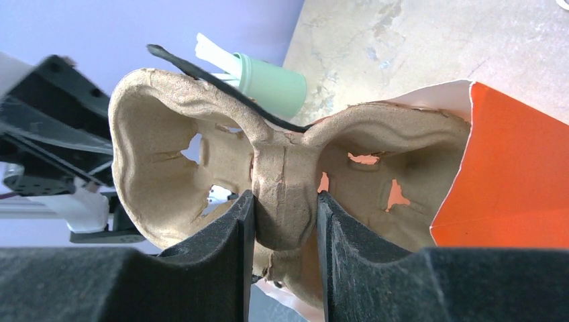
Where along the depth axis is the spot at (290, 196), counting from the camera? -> about 13.7 centimetres
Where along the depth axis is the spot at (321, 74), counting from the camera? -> about 60.5 centimetres
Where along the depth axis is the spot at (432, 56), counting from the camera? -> about 40.2 centimetres
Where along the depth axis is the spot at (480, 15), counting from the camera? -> about 35.4 centimetres
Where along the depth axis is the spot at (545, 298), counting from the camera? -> about 3.0 centimetres
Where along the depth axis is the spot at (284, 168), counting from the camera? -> about 13.6 centimetres
